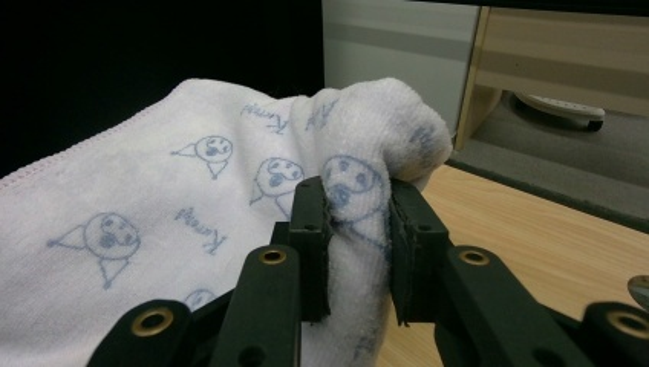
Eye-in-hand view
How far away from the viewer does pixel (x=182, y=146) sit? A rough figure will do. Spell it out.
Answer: fifteen centimetres
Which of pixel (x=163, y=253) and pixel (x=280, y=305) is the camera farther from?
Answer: pixel (x=163, y=253)
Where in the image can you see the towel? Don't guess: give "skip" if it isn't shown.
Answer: (x=192, y=199)
